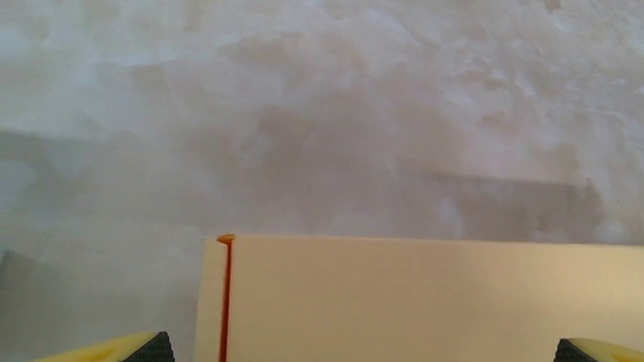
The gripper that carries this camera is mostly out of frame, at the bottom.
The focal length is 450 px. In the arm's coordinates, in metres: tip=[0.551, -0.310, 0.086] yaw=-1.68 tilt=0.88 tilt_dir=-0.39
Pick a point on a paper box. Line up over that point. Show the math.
Paper box: pixel (444, 352)
Where the gripper would land: (337, 360)
Error right in the image ≈ 0.029 m
Error up in the image ≈ 0.002 m
Image right, in the arm's axes = (cos(yaw), sin(yaw)) = (cos(-1.68), sin(-1.68)) = (-0.109, -0.994)
Image up, in the arm's axes = (-sin(yaw), cos(yaw)) = (0.994, -0.109)
Move = error right × image right + error up × image up = 0.029 × (-0.109, -0.994) + 0.002 × (0.994, -0.109) = (-0.001, -0.029) m
Target = tip + move = (0.551, -0.310) + (-0.001, -0.029) = (0.550, -0.339) m
Length of the move = √((-0.001)² + (-0.029)²) = 0.029 m
Already lined up (within 0.02 m)? 0.029 ≥ 0.02, so no
